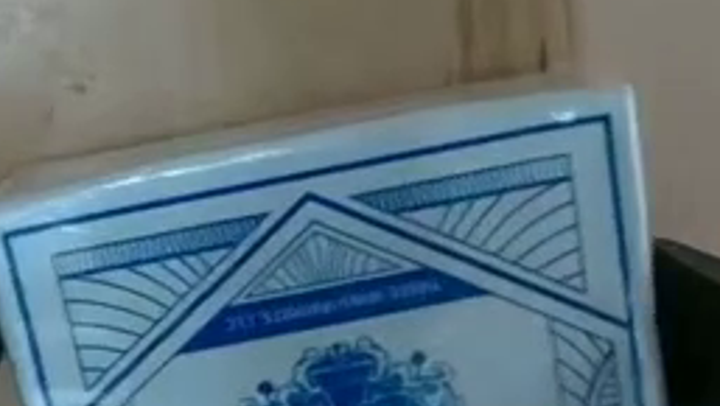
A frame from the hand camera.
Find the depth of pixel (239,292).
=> 3.3 inches
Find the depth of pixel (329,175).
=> 3.3 inches
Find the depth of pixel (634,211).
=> 3.5 inches
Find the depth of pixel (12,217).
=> 3.1 inches
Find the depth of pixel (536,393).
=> 3.6 inches
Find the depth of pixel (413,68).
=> 3.9 inches
